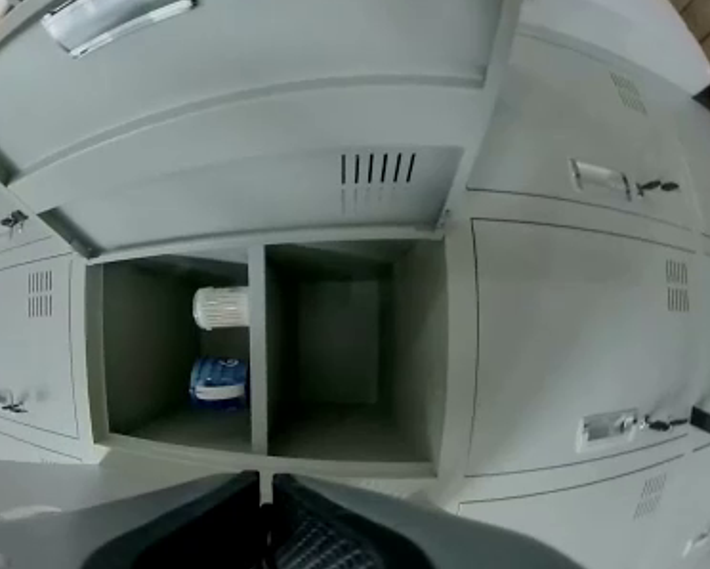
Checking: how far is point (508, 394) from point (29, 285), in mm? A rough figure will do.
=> 625
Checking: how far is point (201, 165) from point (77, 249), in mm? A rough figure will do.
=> 209
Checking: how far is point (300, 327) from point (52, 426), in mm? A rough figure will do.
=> 526
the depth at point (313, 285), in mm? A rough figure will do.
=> 671
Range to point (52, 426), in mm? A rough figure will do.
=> 221
